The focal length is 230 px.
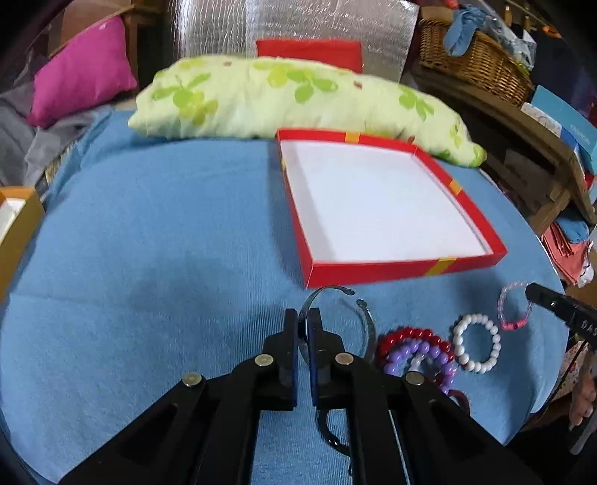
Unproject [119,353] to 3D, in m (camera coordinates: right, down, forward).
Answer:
(-0.137, 0.074, 0.124)

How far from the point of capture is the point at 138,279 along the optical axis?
0.542 ft

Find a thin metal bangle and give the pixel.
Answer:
(338, 317)

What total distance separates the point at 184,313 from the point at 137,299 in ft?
0.15

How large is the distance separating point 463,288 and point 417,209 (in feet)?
0.38

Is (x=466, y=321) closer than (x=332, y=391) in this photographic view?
No

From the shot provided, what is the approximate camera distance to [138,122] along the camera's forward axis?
10.65 inches

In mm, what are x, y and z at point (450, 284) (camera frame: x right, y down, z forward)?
(155, 29, 196)

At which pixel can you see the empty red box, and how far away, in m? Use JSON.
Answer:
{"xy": [403, 267], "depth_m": 0.171}

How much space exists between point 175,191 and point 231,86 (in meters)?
0.20

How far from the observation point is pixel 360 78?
33.1cm

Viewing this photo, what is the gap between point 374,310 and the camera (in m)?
0.17

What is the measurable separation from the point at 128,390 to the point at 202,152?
1.083 ft

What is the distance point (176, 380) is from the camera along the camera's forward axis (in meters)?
0.12

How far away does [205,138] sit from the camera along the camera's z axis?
34.2cm

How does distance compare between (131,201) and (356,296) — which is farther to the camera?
(131,201)

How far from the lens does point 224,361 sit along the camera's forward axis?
138 millimetres

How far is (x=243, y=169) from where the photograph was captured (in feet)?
0.92

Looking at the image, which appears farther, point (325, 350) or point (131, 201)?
point (131, 201)
